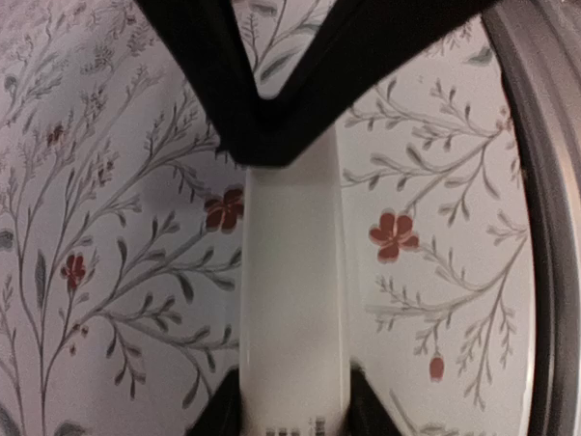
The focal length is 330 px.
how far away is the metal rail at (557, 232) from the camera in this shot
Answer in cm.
It's about 10.9 centimeters away.
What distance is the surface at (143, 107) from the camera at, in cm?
Close to 15.0 centimeters.
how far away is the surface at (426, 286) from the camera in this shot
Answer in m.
Approximately 0.106 meters.
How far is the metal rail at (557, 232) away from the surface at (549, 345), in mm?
roughly 48 millimeters
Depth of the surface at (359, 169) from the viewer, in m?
The depth is 0.125 meters.
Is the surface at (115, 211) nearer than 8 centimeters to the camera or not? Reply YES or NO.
NO.
